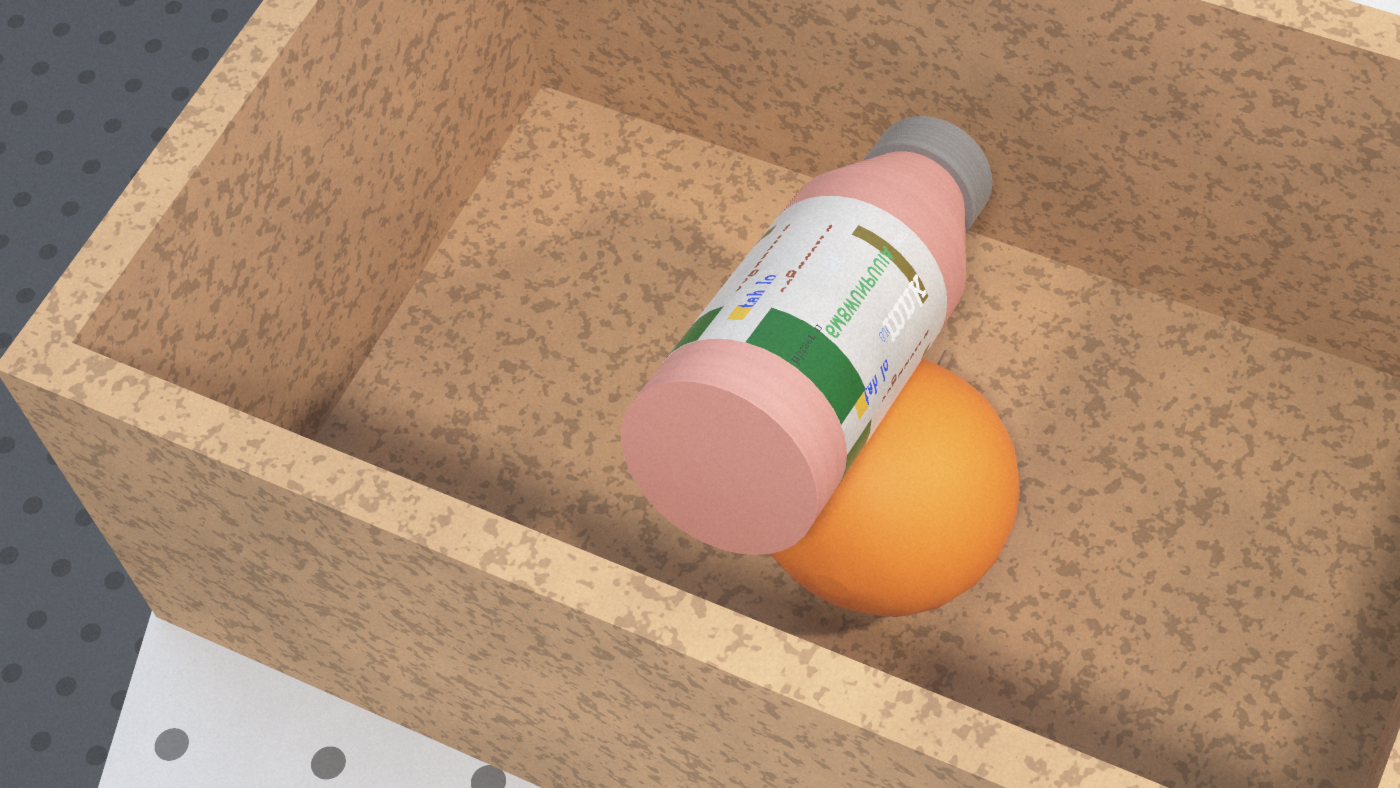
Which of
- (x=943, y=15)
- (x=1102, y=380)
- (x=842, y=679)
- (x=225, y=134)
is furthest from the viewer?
(x=1102, y=380)

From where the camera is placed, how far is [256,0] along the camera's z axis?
1.913 m

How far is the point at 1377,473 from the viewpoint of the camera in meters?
0.576

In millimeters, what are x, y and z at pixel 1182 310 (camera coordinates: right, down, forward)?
(127, -22, 606)

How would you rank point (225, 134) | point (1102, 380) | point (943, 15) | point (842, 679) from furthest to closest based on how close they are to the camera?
point (1102, 380) → point (943, 15) → point (225, 134) → point (842, 679)

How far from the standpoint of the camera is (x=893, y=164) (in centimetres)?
52.5

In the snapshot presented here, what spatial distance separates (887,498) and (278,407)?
0.536ft

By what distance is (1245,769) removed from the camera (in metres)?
0.539

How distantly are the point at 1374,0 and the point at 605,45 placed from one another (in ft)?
0.723

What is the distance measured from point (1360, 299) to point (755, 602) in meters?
0.167

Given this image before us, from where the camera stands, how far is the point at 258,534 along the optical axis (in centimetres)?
49.6

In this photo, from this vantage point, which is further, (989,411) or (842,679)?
(989,411)

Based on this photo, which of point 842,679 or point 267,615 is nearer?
point 842,679

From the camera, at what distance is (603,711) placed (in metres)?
0.487

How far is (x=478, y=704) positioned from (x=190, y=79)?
1.436 m

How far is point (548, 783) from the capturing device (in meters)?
0.549

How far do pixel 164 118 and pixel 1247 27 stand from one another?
1460mm

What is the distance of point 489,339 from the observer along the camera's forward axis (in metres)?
0.620

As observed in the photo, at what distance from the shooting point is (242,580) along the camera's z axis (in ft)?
1.734

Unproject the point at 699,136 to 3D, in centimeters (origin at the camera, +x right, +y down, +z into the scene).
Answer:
(0.0, -7.2, 64.8)

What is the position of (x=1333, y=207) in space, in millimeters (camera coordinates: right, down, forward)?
(150, -44, 547)

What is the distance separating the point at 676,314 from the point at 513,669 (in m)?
0.154
